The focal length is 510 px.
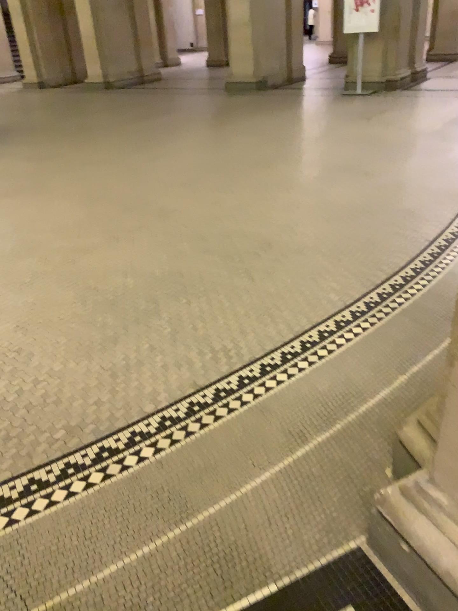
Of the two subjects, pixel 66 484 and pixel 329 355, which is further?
pixel 329 355

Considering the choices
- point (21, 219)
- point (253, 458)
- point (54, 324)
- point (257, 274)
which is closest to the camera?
point (253, 458)

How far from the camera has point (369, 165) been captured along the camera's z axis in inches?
189

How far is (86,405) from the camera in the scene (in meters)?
2.02

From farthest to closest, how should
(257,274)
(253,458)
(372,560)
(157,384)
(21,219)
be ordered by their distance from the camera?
(21,219)
(257,274)
(157,384)
(253,458)
(372,560)

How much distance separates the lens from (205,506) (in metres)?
1.55

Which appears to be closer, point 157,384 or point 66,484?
point 66,484

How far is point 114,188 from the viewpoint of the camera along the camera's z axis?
185 inches

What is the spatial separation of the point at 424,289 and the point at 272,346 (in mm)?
953

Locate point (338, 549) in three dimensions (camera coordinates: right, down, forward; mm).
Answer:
(307, 692, 1398)

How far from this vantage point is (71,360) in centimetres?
231

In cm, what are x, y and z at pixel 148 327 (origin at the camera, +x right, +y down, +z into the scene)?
(-40, 14, 252)

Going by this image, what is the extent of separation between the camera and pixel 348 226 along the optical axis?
11.5 feet

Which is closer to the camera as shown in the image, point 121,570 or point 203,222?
point 121,570

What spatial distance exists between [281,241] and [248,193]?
43.3 inches

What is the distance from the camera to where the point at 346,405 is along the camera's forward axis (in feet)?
6.28

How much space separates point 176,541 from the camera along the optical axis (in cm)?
145

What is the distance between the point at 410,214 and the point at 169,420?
251cm

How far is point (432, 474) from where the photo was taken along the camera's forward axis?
128cm

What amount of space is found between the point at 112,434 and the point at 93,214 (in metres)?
2.63

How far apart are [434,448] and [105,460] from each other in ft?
3.50

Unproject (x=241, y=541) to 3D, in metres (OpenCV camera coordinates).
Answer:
(0.04, 0.69, 1.44)

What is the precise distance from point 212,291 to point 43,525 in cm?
154
